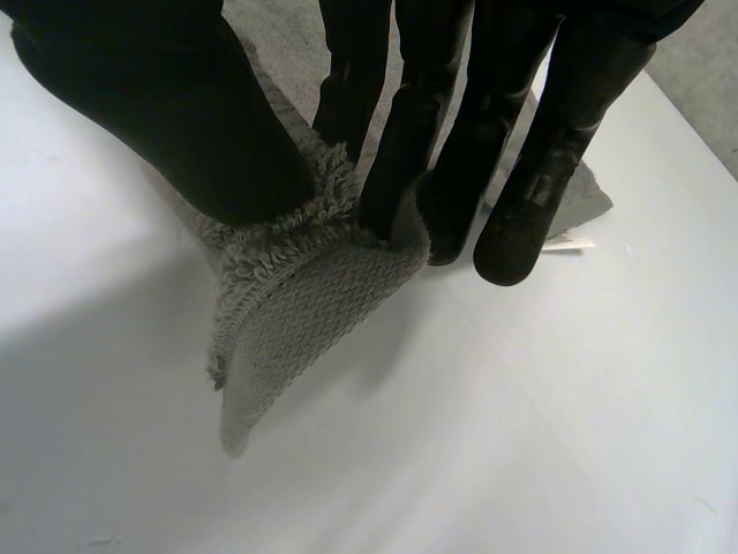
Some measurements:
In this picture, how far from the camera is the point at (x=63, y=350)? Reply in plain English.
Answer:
Along the camera's viewing axis, the point at (x=63, y=350) is 5.7 inches out.
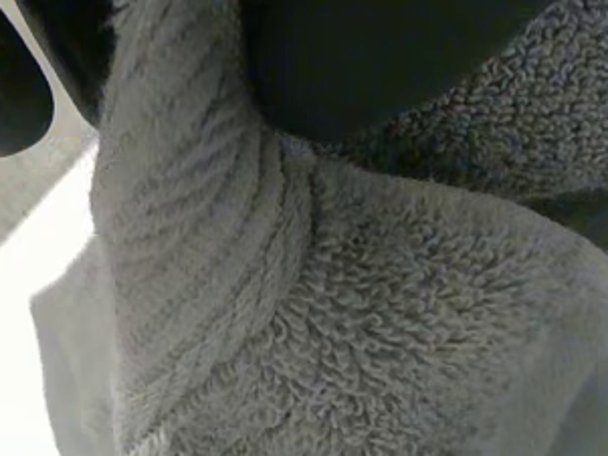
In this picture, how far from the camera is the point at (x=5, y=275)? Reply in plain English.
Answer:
Along the camera's viewing axis, the point at (x=5, y=275) is 21.5 inches out.
